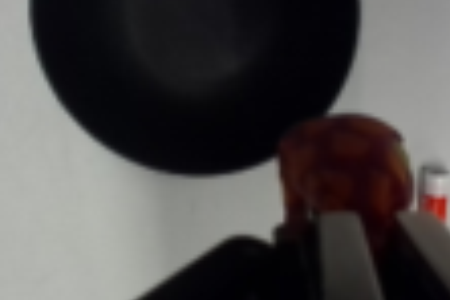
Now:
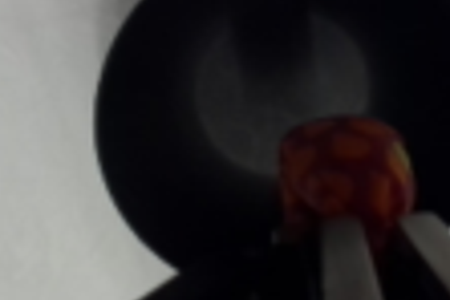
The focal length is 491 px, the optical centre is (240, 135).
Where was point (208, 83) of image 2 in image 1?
out of view
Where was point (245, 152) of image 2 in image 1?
[165, 65]
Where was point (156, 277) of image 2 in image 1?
[77, 179]
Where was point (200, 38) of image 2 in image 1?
out of view
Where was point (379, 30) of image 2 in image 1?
out of view
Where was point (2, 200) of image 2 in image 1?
out of view
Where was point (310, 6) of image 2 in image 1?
out of view
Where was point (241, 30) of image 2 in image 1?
out of view
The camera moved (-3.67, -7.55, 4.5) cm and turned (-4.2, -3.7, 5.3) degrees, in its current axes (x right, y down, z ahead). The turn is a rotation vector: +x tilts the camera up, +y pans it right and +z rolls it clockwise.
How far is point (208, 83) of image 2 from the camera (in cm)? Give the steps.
Same point in image 1: out of view, so can't triangulate
Depth by eye ≈ 26.3 cm
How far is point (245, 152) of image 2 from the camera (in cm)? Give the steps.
Same point in image 1: (165, 65)
Lens distortion: small
Corrected for the turn = (165, 65) rotated by (4.2, 3.7, -5.3) degrees = (189, 34)
Shift in y = 34 − 152 = -118 px
Pixels from centre = 34 − 135 = -101 px
Depth = (focal length × move down − pixels from centre × move ahead) / shift = (491 × (-7.55) − (-101) × 4.5) / (-118) = (-3707.05 − (-454.5)) / (-118) = -3252.55 / (-118) = 27.6 cm
